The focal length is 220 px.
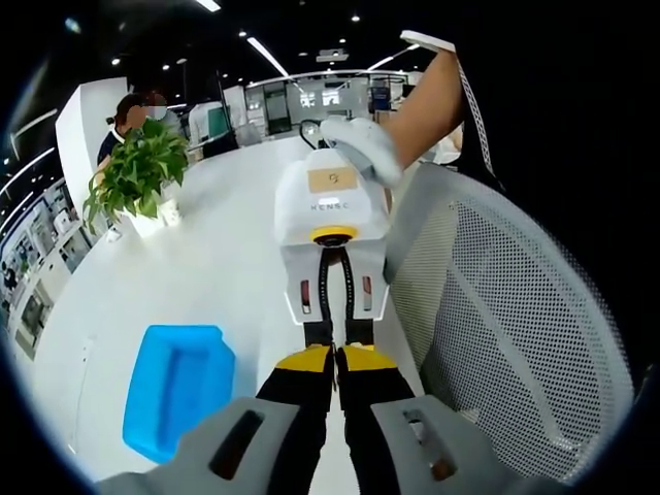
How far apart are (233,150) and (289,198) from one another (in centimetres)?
190.2

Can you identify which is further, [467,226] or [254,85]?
[254,85]

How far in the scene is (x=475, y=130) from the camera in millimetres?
182

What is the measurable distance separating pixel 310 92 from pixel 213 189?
17.123 ft

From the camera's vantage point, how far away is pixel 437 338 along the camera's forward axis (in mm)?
232

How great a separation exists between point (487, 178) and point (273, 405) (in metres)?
0.258

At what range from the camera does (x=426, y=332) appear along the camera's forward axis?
0.254 meters

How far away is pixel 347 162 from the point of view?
0.368ft

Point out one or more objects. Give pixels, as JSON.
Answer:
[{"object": "white mesh chair", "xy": [505, 340]}]

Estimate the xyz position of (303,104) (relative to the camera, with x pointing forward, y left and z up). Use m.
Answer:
(4.605, 0.769, 3.630)

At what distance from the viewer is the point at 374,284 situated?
6.53 inches

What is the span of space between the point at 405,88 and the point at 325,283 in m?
5.145

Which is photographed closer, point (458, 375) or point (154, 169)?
point (458, 375)

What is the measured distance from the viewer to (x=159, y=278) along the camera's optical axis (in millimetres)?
337

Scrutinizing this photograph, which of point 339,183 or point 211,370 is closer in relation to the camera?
point 339,183

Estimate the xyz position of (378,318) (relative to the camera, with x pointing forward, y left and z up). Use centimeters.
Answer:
(16.2, -3.5, -5.5)

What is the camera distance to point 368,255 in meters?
0.166

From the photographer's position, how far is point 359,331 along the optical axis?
0.160m
